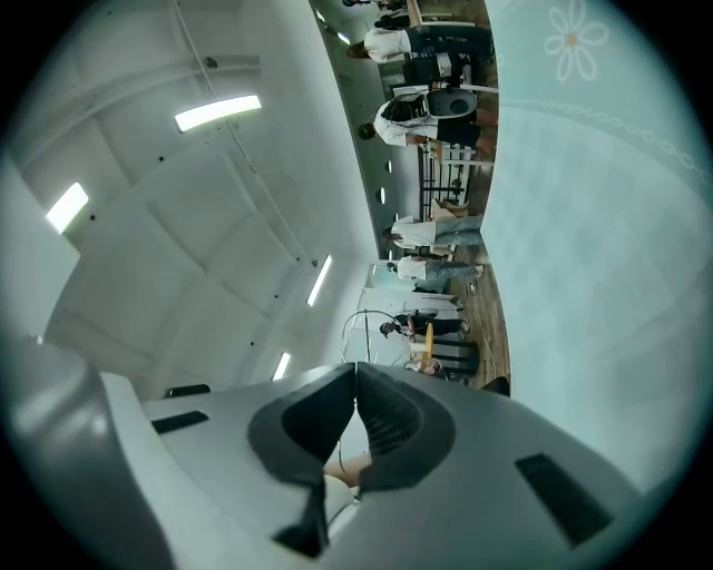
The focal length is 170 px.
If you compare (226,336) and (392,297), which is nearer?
(226,336)

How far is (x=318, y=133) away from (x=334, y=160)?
24.52 inches

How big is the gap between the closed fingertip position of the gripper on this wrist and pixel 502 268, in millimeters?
545

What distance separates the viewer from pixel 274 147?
2651 millimetres

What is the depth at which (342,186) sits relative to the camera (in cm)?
330.8

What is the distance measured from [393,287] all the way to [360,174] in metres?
2.715

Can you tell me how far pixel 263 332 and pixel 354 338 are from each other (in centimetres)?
190.5

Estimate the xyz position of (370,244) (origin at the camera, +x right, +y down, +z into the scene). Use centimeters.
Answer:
(40.3, -104.3, 449.1)

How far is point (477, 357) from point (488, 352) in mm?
333

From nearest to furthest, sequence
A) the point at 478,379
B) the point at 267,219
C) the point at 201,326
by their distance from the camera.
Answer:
the point at 478,379
the point at 201,326
the point at 267,219

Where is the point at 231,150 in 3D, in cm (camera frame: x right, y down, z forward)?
(-201.2, -213.8, 193.0)

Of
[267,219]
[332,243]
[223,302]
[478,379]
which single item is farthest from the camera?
[332,243]

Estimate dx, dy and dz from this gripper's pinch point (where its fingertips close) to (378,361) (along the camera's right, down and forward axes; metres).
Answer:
(0.453, 1.496, 3.019)

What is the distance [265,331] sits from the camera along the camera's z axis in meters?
3.135

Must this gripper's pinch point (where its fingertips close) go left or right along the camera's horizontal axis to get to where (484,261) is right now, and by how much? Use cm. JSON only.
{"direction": "right", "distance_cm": 182.3}

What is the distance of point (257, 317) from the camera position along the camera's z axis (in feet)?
9.822

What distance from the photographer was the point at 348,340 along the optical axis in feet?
11.630

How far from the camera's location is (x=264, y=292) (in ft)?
10.289

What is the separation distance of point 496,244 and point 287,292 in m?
3.723

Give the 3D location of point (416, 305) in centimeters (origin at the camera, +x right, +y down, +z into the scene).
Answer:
(136.0, 51.5, 364.5)

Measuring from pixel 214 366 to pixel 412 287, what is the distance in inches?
174.00

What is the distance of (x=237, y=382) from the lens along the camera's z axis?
2.484 metres

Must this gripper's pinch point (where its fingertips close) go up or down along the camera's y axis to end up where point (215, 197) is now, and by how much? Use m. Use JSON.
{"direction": "up", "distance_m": 1.365}

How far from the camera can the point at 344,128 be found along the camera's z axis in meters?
2.349

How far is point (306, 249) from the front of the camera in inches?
162.53

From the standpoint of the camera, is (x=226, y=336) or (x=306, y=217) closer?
(x=226, y=336)
